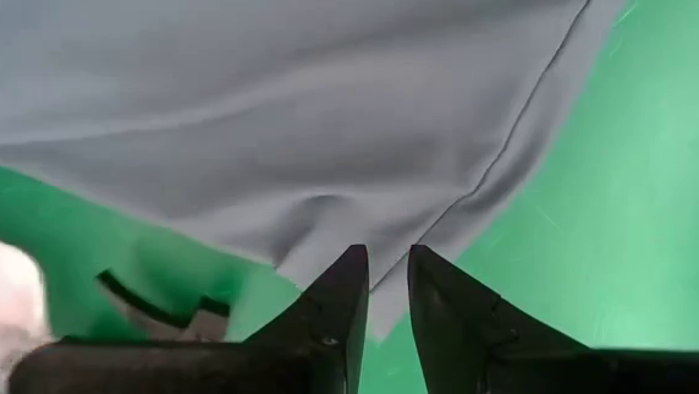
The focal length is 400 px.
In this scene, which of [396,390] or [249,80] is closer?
[249,80]

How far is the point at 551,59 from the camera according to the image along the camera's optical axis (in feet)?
0.54

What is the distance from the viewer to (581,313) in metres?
0.20

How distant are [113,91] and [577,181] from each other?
0.20 m

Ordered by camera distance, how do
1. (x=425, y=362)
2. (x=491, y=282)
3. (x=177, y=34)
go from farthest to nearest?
(x=491, y=282) → (x=177, y=34) → (x=425, y=362)

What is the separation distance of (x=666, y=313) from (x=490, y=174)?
0.404 feet

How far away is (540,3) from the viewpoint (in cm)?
15.9

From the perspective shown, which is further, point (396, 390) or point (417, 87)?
point (396, 390)

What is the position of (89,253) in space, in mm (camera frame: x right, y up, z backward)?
(-115, -25, -170)

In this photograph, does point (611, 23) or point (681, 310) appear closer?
point (611, 23)

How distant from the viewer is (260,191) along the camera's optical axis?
0.556ft

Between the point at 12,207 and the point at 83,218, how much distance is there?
0.03 meters

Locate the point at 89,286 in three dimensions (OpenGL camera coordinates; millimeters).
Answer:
(-117, -41, -174)

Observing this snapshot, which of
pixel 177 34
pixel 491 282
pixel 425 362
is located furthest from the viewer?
pixel 491 282

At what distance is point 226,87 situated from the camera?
157 mm

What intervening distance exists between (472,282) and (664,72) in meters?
0.16

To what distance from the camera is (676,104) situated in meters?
0.17

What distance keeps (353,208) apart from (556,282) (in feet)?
0.35

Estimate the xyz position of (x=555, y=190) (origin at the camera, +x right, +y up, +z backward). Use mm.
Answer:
(93, 3, -181)

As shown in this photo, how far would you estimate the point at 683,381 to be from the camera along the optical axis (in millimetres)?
35

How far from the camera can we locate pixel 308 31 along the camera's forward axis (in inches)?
6.07

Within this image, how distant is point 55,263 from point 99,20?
0.346 feet

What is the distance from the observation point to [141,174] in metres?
0.16
